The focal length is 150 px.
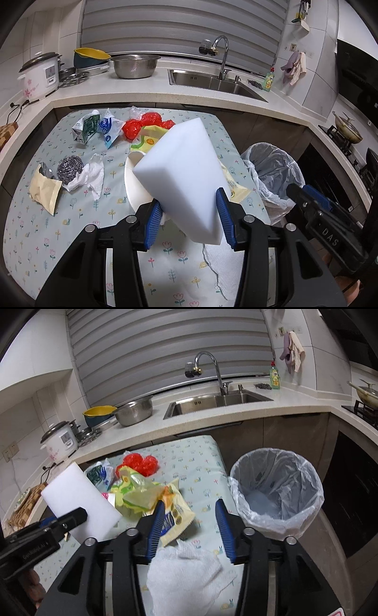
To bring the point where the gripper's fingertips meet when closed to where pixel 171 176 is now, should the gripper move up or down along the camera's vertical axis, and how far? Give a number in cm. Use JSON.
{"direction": "up", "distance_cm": 2.1}

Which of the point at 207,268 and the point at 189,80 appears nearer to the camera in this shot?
the point at 207,268

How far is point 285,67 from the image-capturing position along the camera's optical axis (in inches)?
32.33

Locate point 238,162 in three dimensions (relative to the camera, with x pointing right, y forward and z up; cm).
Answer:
(13.6, 38.9, -2.4)

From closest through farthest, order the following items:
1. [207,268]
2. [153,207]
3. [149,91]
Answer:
[153,207] → [207,268] → [149,91]

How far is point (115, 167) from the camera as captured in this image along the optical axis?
0.310 m

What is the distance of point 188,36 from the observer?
81.0 cm

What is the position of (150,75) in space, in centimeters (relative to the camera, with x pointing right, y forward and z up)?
(-20.9, 67.6, 41.3)

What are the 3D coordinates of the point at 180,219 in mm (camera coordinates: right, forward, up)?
(-7, 108, -52)

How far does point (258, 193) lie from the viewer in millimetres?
319

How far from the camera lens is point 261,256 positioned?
0.045 m

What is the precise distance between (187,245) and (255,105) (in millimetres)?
644

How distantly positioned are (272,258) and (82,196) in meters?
0.406

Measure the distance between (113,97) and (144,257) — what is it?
53.3cm

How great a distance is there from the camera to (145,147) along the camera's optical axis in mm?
321

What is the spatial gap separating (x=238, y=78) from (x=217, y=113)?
0.557 m

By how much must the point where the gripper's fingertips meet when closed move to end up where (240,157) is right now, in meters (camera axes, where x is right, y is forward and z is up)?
(0.149, 0.277, 0.021)

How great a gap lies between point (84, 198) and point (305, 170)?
1.226 m

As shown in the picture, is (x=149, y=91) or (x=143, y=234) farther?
(x=149, y=91)

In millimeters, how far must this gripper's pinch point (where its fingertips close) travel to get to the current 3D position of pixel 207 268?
167

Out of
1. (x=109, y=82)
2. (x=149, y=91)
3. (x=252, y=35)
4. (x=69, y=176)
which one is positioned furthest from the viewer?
(x=252, y=35)

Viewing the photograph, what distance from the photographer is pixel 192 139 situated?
10.9 cm

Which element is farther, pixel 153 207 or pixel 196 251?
pixel 196 251

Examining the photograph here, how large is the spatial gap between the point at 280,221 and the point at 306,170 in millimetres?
527

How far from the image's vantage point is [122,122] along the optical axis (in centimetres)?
34.7

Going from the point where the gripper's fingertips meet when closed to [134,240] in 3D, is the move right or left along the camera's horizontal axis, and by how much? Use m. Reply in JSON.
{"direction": "left", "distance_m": 0.028}

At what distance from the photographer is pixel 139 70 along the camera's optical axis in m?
0.601
